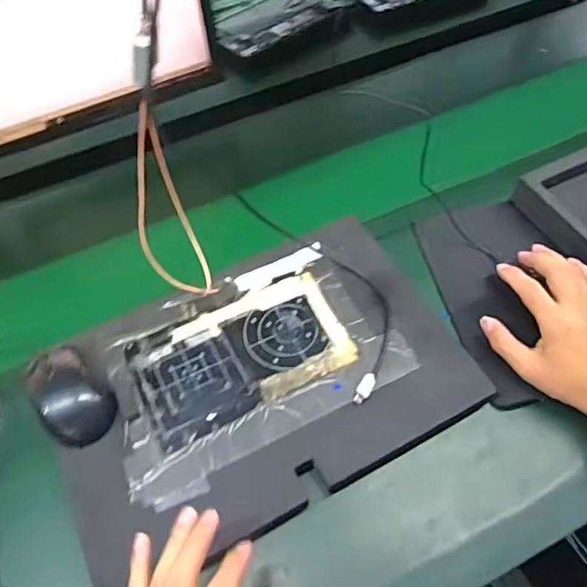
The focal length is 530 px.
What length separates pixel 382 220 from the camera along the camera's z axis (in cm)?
66.2

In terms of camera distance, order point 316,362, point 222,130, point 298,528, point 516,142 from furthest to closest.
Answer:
point 222,130
point 516,142
point 316,362
point 298,528

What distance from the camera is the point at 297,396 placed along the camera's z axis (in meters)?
0.50

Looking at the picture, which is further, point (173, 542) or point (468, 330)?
point (468, 330)

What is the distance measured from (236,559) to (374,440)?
16.3 cm

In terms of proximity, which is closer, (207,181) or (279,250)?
(279,250)

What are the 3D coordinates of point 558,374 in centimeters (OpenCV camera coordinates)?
(24.3, 7.4, 48.2)

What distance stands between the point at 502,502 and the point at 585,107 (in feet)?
1.89

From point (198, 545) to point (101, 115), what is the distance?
0.60 metres

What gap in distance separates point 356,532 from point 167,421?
0.20 meters

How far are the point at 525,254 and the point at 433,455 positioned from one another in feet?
0.72

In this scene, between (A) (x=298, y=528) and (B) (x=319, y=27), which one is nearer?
(A) (x=298, y=528)

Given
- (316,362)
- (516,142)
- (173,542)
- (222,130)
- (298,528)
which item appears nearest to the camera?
(173,542)

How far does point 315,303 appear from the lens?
558mm

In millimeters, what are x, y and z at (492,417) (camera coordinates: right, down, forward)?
(191, 119, 505)

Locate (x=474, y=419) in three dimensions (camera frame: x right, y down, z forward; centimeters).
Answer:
(17.4, 12.2, 50.6)

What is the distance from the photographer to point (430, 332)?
1.753ft

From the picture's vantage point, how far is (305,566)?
0.46m

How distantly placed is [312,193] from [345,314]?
0.33 meters

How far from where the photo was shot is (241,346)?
53.4 centimetres

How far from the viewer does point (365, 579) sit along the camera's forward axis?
1.472 ft

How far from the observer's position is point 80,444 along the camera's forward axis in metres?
0.47

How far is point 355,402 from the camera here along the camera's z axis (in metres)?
0.48
